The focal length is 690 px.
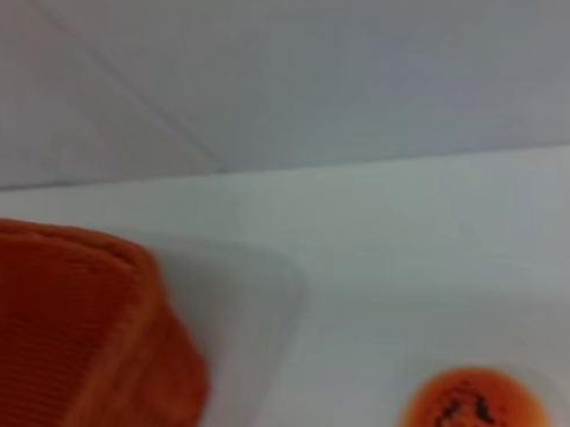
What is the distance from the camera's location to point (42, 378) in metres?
0.468

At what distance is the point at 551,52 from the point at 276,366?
20.6 centimetres

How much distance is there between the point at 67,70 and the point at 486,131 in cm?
22.9

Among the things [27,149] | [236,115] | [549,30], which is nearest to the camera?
[549,30]

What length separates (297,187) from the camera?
1.412 ft

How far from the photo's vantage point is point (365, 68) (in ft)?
1.089

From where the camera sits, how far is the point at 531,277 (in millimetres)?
327

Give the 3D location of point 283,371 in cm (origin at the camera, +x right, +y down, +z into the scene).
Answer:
(-0.1, 8.4, 36.9)

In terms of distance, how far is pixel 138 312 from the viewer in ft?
1.086

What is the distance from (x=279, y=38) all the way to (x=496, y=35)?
9.7 centimetres

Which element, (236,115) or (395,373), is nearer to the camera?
(395,373)

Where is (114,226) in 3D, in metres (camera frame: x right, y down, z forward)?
(-0.121, 0.009, 0.499)

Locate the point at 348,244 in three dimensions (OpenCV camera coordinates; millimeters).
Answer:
(36, 17, 389)

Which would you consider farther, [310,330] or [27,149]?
[27,149]

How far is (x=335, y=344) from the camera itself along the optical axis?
361mm

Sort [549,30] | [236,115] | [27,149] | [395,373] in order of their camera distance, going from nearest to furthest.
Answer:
[549,30] < [395,373] < [236,115] < [27,149]

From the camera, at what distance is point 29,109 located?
1.473ft

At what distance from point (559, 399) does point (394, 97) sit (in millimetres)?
160

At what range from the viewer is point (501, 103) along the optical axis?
333mm

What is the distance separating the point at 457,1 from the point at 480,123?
89mm

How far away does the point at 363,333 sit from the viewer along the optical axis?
0.357 m

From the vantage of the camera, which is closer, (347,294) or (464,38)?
(464,38)

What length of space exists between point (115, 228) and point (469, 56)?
28.8cm
